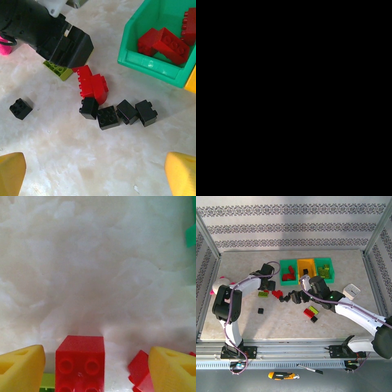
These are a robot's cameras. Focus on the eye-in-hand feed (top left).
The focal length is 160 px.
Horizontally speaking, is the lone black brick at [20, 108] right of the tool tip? No.
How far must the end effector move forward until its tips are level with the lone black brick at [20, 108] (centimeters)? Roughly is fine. 22
